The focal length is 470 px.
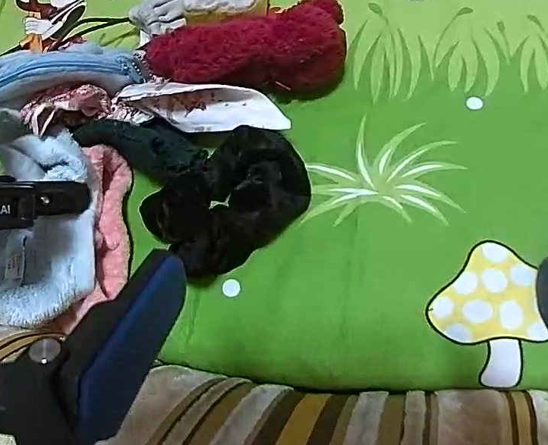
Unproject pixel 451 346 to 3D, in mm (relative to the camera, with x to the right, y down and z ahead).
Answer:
(78, 59, 198)

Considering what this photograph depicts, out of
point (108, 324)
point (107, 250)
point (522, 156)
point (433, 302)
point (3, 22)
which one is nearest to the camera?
point (108, 324)

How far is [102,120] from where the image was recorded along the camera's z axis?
0.266 meters

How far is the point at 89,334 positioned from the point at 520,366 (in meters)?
0.178

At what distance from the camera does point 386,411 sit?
17.4 centimetres

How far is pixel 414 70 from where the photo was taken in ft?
0.925

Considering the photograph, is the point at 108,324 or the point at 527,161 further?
the point at 527,161

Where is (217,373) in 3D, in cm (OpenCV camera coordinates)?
(-3.0, 7.6, 22.7)

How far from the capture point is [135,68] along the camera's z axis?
298 mm

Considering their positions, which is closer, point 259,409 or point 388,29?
point 259,409

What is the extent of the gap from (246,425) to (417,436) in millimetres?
63

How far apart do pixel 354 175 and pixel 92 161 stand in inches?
6.13

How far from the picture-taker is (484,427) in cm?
15.6

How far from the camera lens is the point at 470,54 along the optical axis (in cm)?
27.6

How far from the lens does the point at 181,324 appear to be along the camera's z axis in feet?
0.785

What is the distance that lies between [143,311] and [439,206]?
0.176 metres

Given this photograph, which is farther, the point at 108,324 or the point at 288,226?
the point at 288,226

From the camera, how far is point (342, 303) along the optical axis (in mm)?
223

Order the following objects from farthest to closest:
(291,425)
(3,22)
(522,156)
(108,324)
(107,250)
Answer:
(3,22) > (107,250) > (522,156) > (291,425) > (108,324)

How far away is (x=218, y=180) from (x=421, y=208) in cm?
10.8

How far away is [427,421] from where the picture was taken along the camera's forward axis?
16.5 cm

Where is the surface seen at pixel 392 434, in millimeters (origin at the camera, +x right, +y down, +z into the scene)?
(40, 82, 159)

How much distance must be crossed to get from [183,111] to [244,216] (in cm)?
8.4
